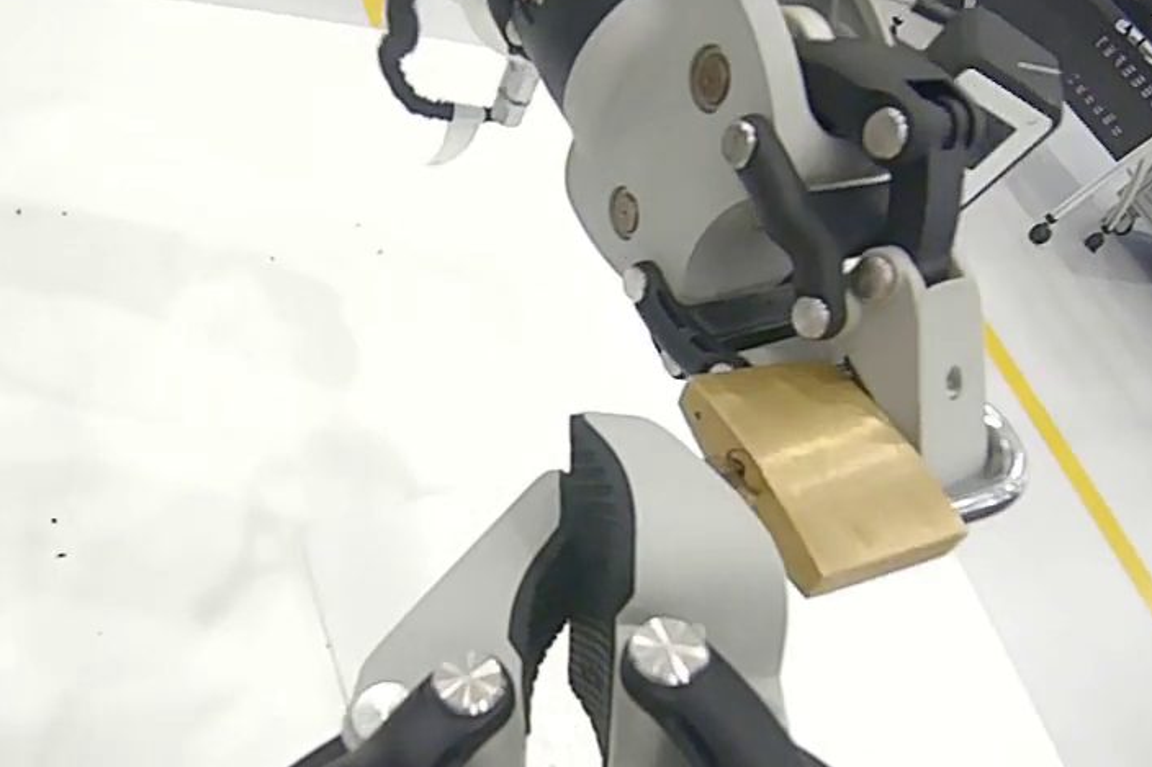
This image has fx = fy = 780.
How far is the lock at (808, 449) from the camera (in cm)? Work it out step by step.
Physical span ≈ 4.7 cm
Edge pixels: (752, 368), (893, 571)
Apparent span = √((893 - 752)² + (571 - 368)²) = 247 px
Depth = focal length × physical span / apparent span = 780 × 4.7 / 247 = 14.8 cm
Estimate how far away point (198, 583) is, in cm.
34.1
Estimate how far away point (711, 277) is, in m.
0.174
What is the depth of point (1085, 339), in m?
2.452
